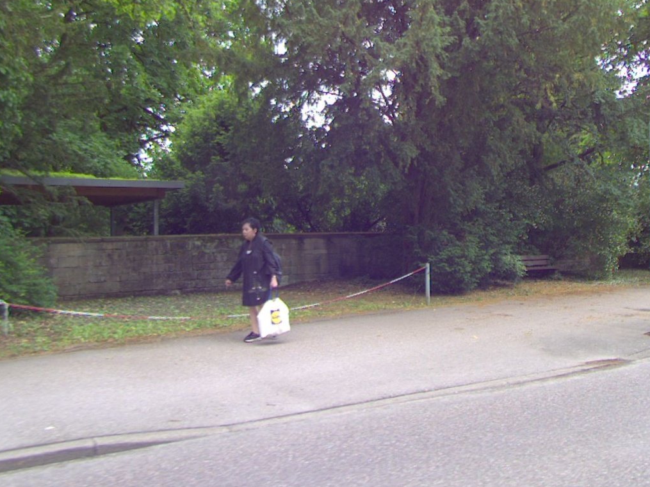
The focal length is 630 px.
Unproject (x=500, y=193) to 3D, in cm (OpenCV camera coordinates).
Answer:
(510, -139, 1810)

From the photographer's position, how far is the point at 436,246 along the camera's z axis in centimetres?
1399

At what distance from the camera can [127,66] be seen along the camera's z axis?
2220cm

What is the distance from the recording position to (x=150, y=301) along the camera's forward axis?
11.9 metres

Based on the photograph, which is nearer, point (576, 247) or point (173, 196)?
point (173, 196)

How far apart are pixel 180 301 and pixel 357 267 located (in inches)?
230

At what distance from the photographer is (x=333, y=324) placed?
9.30 metres

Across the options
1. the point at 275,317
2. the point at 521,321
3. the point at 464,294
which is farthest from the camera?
the point at 464,294

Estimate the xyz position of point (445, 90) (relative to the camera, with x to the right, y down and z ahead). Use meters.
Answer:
(2.32, -2.82, 11.89)

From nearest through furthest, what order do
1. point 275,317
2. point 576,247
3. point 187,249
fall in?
point 275,317, point 187,249, point 576,247

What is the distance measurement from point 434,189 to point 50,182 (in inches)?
328

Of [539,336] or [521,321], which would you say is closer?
[539,336]

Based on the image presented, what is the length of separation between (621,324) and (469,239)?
199 inches

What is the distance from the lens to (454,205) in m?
13.5

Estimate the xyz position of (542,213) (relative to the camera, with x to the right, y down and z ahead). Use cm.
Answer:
(610, -81, 1744)

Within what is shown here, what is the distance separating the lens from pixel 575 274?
670 inches

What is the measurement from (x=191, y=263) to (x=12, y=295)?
16.0 ft

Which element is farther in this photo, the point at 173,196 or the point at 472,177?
the point at 173,196

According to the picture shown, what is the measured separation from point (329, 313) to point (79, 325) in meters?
3.72

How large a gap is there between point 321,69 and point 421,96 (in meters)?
2.07

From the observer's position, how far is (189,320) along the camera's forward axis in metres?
9.37

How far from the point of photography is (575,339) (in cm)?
826

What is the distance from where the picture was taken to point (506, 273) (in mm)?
15433
